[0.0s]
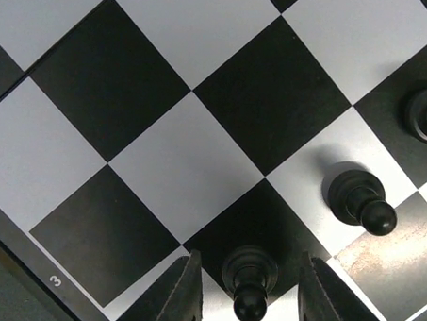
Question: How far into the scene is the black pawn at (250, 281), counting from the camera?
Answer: Measured from the camera, the black pawn at (250, 281) is 0.097 m away.

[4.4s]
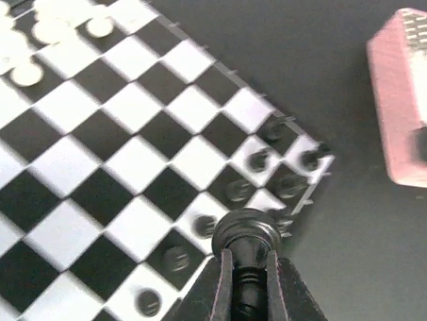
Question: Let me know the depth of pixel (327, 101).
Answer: Pixel (327, 101) is at a depth of 0.343 m.

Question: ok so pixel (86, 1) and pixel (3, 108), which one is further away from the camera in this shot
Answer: Of pixel (86, 1) and pixel (3, 108), the camera is farther from pixel (86, 1).

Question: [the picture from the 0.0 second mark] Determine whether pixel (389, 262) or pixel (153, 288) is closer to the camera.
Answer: In the depth comparison of pixel (389, 262) and pixel (153, 288), the closer one is pixel (153, 288).

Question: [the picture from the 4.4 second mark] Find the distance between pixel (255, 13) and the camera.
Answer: The distance between the lens and pixel (255, 13) is 0.364 m.

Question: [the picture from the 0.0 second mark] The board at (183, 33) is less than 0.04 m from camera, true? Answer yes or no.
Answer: no

